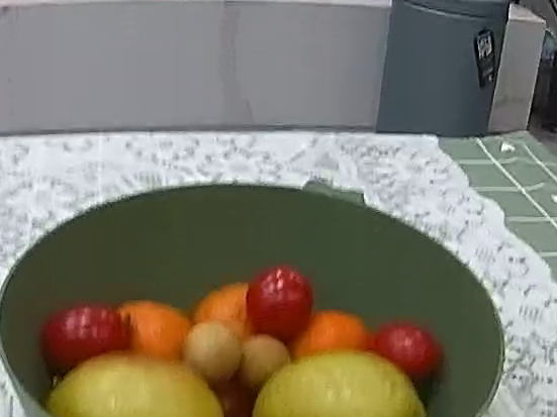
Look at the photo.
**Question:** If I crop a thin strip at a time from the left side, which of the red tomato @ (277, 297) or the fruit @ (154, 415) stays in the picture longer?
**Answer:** the red tomato

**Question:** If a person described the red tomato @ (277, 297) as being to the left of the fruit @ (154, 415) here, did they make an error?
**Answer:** yes

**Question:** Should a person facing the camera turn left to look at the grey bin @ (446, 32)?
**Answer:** yes

